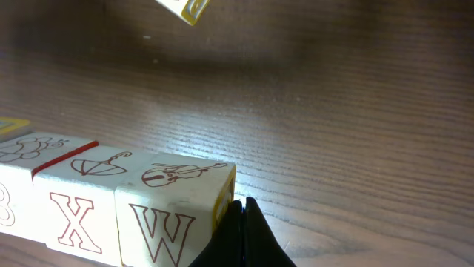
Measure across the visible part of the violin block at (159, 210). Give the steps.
Physical size ≈ 3.5 cm
Edge pixels: (116, 206), (221, 216)
Size in pixels = sqrt((221 - 116)^2 + (216 - 206)^2) = 105 px
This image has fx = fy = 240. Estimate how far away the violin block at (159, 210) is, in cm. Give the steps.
Depth = focal length * physical size / size in pixels = 240 * 3.5 / 105 = 8.0 cm
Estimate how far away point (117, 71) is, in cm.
18.1
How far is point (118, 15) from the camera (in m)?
0.174
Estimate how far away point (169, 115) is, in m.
0.182
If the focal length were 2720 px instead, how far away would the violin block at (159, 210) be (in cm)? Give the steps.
Depth = focal length * physical size / size in pixels = 2720 * 3.5 / 105 = 90.7 cm
